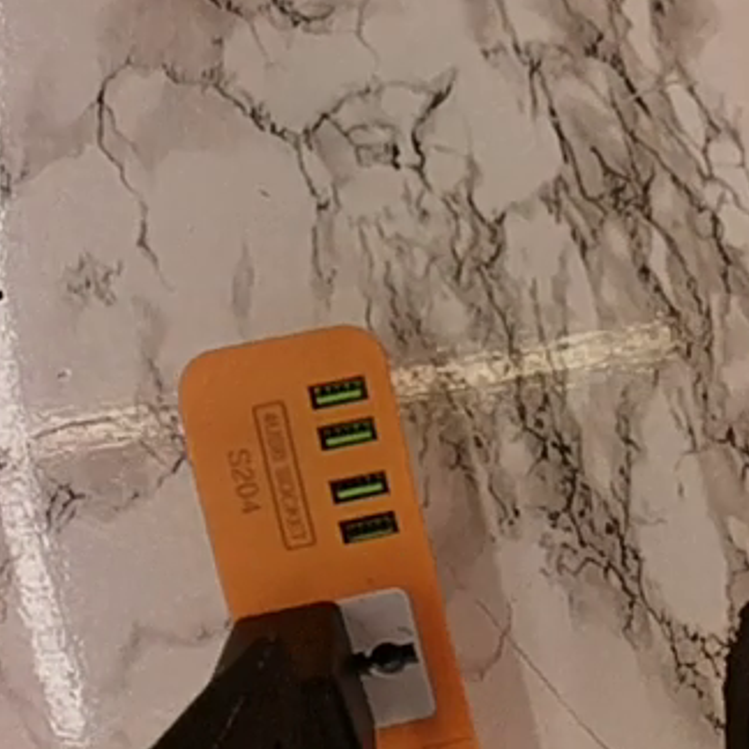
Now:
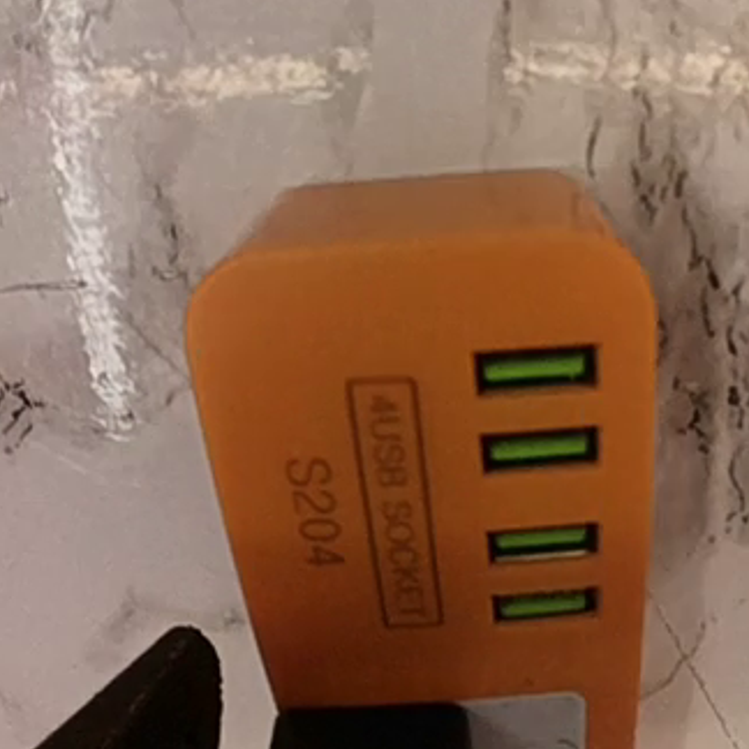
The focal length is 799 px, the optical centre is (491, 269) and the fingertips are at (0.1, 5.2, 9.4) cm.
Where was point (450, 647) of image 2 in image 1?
[322, 560]
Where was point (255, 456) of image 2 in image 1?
[212, 452]
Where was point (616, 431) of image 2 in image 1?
[381, 419]
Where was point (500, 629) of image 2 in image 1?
[347, 545]
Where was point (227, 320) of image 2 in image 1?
[198, 385]
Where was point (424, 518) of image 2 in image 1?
[297, 477]
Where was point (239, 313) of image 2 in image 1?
[203, 381]
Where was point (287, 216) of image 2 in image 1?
[220, 351]
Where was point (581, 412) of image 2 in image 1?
[363, 410]
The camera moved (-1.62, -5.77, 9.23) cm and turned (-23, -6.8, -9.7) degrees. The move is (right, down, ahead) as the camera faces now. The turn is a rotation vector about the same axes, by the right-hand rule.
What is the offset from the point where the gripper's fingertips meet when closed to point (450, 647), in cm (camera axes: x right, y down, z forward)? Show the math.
Same point in image 1: (322, 560)
Lens distortion: large, but it mostly cancels out here
Corrected for the turn = (322, 560) rotated by (23, 6.8, 9.7) degrees = (409, 204)
Parallax in y = 204 - 647 = -443 px
Pixels from centre = 204 - 269 = -65 px
Depth = (focal length * move down - pixels from centre * move ahead) / parallax = (799 * (-5.77) - (-65) * 9.23) / (-443) = (-4610.23 - (-599.95)) / (-443) = -4010.28 / (-443) = 9.1 cm
Right of the camera ≈ -0.5 cm
Down from the camera ≈ 4.6 cm
Offset = (right, down, depth) - fingertips = (-0.5, 4.6, 9.1) - (0.1, 5.2, 9.4) = (-0.6, -0.6, -0.3) cm
Would closing now pinch that exact spot? yes
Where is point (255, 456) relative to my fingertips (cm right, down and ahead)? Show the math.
Same point in image 1: (212, 452)
Lens distortion: large, but it mostly cancels out here
Corrected for the turn = (212, 452) rotated by (23, 6.8, 9.7) degrees = (316, 87)
Parallax in y = 87 - 456 = -369 px
Pixels from centre = 87 - 269 = -182 px
Depth = (focal length * move down - pixels from centre * move ahead) / parallax = (799 * (-5.77) - (-182) * 9.23) / (-369) = (-4610.23 - (-1679.86)) / (-369) = -2930.37 / (-369) = 7.9 cm
Right of the camera ≈ -2.5 cm
Down from the camera ≈ 2.0 cm
Offset = (right, down, depth) - fingertips = (-2.5, 2.0, 7.9) - (0.1, 5.2, 9.4) = (-2.6, -3.2, -1.5) cm
Would closing now pinch that exact spot? no
